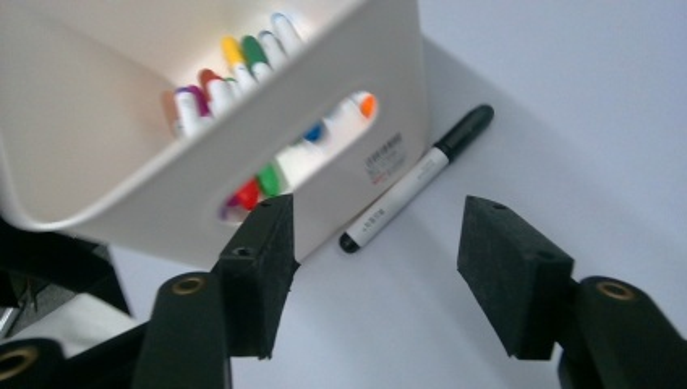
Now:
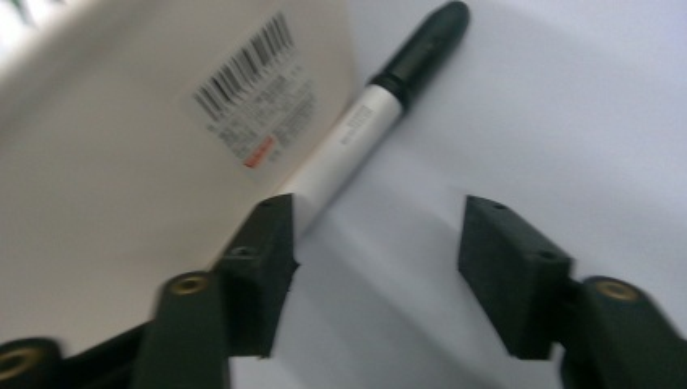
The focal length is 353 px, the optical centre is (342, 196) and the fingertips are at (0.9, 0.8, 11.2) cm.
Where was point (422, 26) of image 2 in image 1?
[464, 118]
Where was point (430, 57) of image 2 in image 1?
[467, 135]
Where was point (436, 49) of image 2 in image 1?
[472, 131]
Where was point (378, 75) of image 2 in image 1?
[438, 142]
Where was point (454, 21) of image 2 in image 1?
[483, 117]
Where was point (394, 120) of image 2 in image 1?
[443, 167]
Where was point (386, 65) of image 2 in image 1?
[443, 137]
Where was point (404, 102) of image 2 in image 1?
[449, 158]
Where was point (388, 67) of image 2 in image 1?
[443, 138]
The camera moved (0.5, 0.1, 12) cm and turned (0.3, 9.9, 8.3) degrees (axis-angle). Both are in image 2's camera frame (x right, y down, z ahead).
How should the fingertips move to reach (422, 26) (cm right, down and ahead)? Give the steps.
Same point in image 1: (464, 118)
Lens distortion: small
Corrected for the turn = (464, 118) rotated by (-0.3, -9.9, -8.3) degrees = (387, 111)
Disparity in y = 111 − 26 = 85 px
Pixels from centre = 111 − 196 = -85 px
Depth = (focal length × move down − pixels from centre × move ahead) / disparity = (353 × 0.1 − (-85) × 12) / 85 = (35.3 − (-1020)) / 85 = 1055.3 / 85 = 12.4 cm
Right of the camera = (x − centre x) × depth / focal length = (422 − 342) × 12.4 / 353 = 2.8 cm
Down from the camera = (y − centre y) × depth / focal length = (26 − 196) × 12.4 / 353 = -6.0 cm
Offset = (right, down, depth) − fingertips = (2.8, -6.0, 12.4) − (0.9, 0.8, 11.2) = (1.9, -6.8, 1.2) cm
Between the fingers? no
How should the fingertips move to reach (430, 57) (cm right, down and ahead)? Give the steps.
Same point in image 1: (467, 135)
Lens distortion: small
Corrected for the turn = (467, 135) rotated by (-0.3, -9.9, -8.3) degrees = (392, 127)
Disparity in y = 127 − 57 = 70 px
Pixels from centre = 127 − 196 = -69 px
Depth = (focal length × move down − pixels from centre × move ahead) / disparity = (353 × 0.1 − (-69) × 12) / 70 = (35.3 − (-828)) / 70 = 863.3 / 70 = 12.3 cm
Right of the camera = (x − centre x) × depth / focal length = (430 − 342) × 12.3 / 353 = 3.1 cm
Down from the camera = (y − centre y) × depth / focal length = (57 − 196) × 12.3 / 353 = -4.8 cm
Offset = (right, down, depth) − fingertips = (3.1, -4.8, 12.3) − (0.9, 0.8, 11.2) = (2.2, -5.6, 1.1) cm
Between the fingers? no
